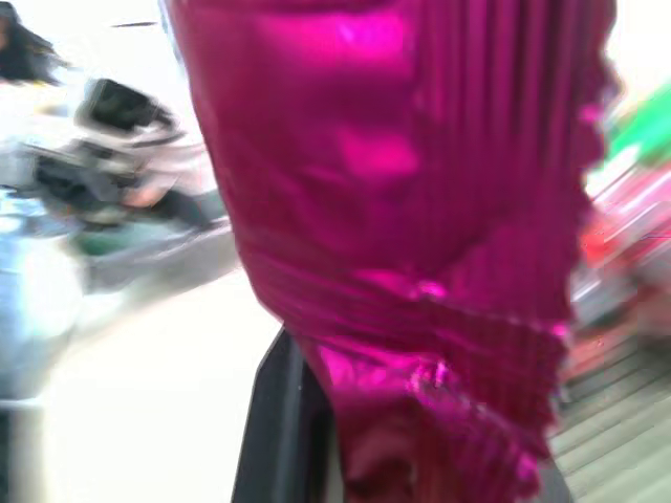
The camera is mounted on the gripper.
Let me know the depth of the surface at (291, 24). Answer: about 5.9 cm
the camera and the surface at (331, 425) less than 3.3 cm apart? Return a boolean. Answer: false
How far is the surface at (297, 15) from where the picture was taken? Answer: about 5.9 cm
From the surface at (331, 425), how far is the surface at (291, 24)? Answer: about 6.0 cm
